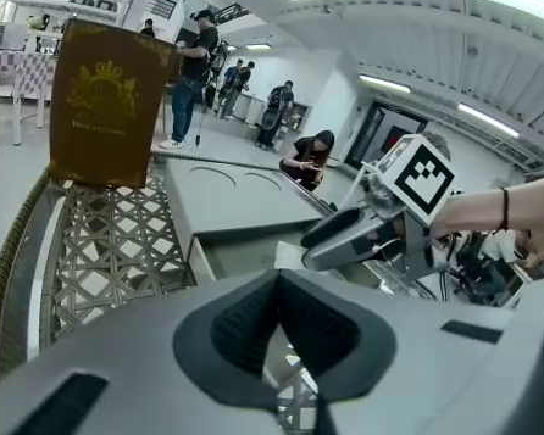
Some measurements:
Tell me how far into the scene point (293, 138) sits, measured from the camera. 12.5 ft
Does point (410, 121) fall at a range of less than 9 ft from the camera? no
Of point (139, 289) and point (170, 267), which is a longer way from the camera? point (170, 267)
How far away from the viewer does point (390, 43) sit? 6.2 ft
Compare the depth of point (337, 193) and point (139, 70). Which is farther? point (337, 193)
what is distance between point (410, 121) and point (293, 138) 11.2 ft
